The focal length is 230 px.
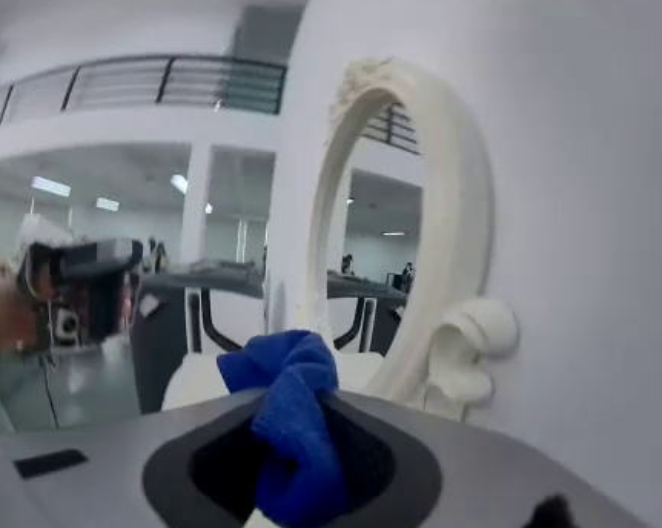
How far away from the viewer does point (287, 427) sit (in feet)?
0.24

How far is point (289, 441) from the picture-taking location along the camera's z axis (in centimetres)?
7.1

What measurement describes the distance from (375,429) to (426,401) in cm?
19.3

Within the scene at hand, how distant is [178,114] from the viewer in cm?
217.6

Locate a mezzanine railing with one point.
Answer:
(108, 83)

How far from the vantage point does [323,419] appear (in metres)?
0.08

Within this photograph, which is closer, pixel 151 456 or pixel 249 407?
pixel 151 456

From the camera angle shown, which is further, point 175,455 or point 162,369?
point 162,369

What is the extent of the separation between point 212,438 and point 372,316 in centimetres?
122.4

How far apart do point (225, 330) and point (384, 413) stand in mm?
1072

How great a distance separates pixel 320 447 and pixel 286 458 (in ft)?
0.05

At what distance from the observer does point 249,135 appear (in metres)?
2.44

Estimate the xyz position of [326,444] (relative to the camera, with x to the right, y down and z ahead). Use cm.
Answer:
(0.0, 6.9, 7.5)

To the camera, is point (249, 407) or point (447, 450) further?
point (249, 407)

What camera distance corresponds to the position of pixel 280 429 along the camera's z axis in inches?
2.85

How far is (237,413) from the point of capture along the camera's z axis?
0.234ft

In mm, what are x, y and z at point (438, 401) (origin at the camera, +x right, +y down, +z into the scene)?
(111, 136, 206)

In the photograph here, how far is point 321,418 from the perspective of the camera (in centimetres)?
8.3
